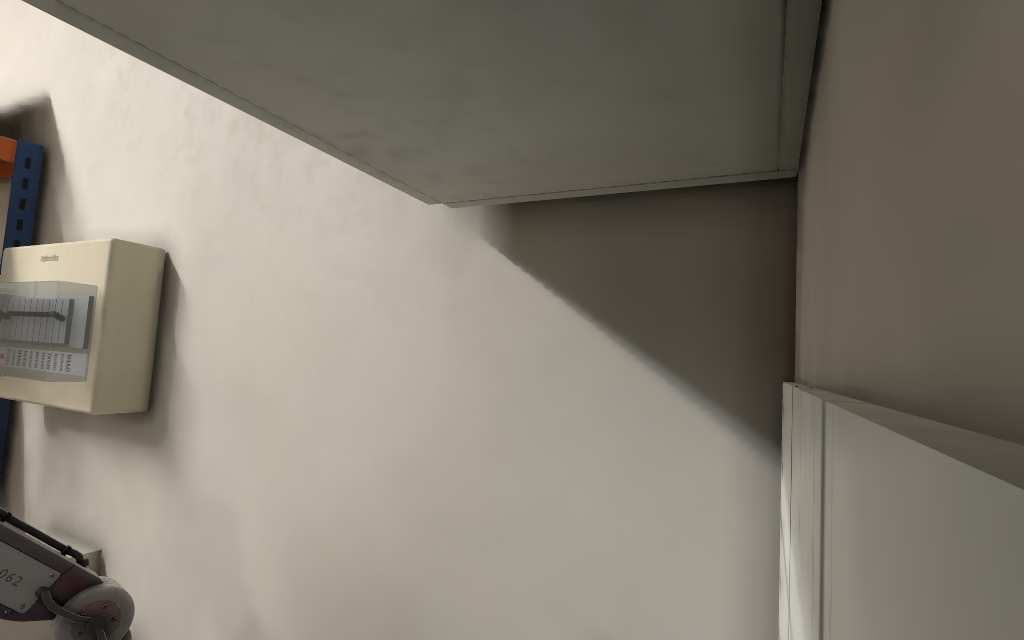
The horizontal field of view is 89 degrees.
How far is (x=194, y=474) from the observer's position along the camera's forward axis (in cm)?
69.6

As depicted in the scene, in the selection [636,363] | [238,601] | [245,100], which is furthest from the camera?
[238,601]

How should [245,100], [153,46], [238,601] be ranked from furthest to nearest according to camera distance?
[238,601] > [245,100] > [153,46]

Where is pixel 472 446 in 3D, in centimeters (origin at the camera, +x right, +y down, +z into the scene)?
(-3.9, 12.5, 51.4)

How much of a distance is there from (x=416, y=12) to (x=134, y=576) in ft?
2.828

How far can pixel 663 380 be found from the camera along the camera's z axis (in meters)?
0.439

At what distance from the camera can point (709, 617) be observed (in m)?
0.407

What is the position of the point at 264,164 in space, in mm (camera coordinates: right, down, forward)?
(-330, -207, 693)

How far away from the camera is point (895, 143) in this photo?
0.281ft

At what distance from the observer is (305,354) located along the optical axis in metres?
0.626

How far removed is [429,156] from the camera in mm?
382

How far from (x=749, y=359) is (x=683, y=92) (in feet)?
0.744

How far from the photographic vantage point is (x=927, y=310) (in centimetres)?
6.6

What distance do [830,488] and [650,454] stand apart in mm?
363

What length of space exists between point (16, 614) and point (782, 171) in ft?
2.504

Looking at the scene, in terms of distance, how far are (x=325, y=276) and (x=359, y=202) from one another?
98 millimetres

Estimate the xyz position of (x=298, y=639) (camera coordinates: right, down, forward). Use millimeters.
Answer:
(-242, 362, 589)

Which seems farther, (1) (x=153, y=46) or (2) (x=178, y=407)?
(2) (x=178, y=407)

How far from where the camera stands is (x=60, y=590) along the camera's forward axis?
0.505m

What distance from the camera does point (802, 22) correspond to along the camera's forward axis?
21.4 centimetres

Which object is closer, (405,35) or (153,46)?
(405,35)

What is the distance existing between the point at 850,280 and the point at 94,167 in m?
1.128

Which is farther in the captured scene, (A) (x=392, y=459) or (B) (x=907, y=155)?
(A) (x=392, y=459)
